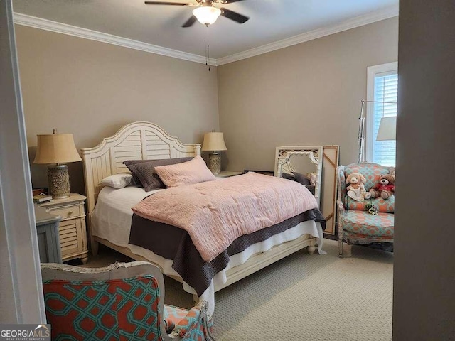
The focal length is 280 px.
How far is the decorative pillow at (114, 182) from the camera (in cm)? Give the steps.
Edge pixels: (99, 183), (132, 177)
Real span ≈ 38.3 cm
Apparent span = √((132 − 99)² + (183 − 177)²) = 34 px
Depth = focal length × real span ÷ apparent span = 280 × 38.3 ÷ 34 = 315.4 cm
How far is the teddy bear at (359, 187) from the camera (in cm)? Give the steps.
Edge pixels: (358, 172), (358, 201)
Real span ≈ 32.7 cm
Apparent span = 201 − 172 = 29 px
Depth = focal length × real span ÷ apparent span = 280 × 32.7 ÷ 29 = 315.7 cm
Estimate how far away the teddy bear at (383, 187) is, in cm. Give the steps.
Edge pixels: (369, 191), (394, 191)
Real span ≈ 27.5 cm
Apparent span = 394 − 369 = 25 px
Depth = focal length × real span ÷ apparent span = 280 × 27.5 ÷ 25 = 308.0 cm
